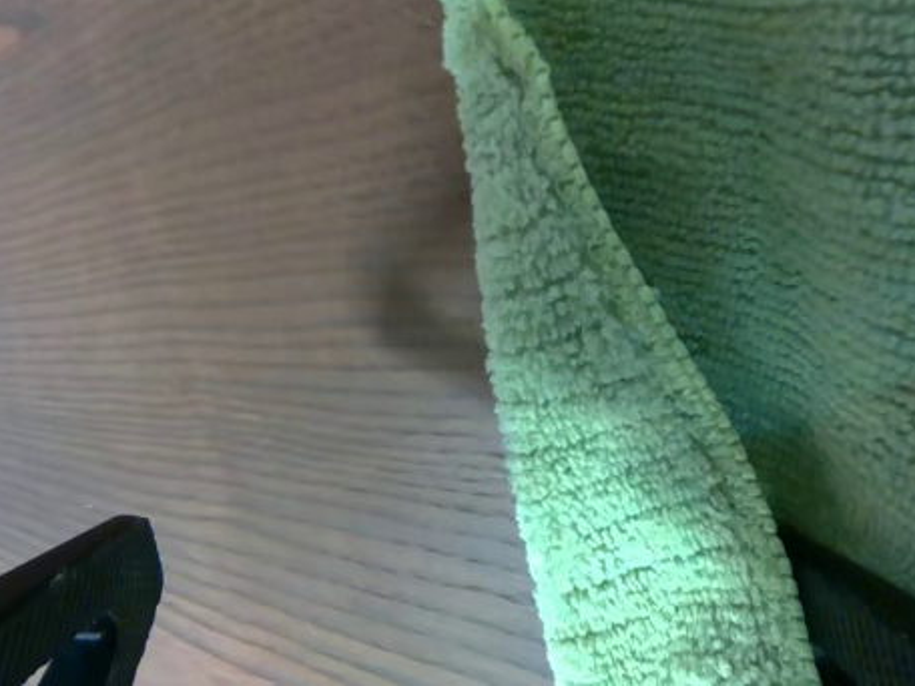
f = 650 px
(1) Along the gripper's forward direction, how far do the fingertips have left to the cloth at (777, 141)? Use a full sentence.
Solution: Counting only the direction the gripper points, the cloth is ahead of the jaw tips by 12 mm.
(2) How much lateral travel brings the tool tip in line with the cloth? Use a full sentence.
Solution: Compared with the fingertips, the cloth sits off to the side by 42 mm right.
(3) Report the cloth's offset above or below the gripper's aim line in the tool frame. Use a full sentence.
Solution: For the arm to point straight at the cloth, its up/down shift in the gripper's own frame is 57 mm up.
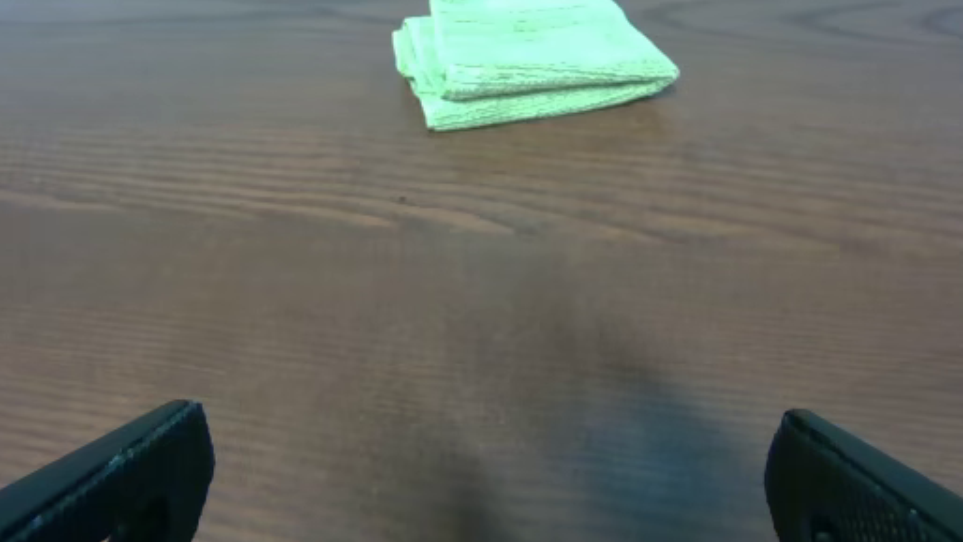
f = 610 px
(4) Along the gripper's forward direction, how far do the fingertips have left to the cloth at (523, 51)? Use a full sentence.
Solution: Counting only the direction the gripper points, the cloth is ahead of the jaw tips by 310 mm.
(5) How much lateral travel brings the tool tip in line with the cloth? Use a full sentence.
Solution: Compared with the fingertips, the cloth sits off to the side by 24 mm right.
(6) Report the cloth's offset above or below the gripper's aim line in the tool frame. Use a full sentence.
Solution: For the arm to point straight at the cloth, its up/down shift in the gripper's own frame is 2 mm up.
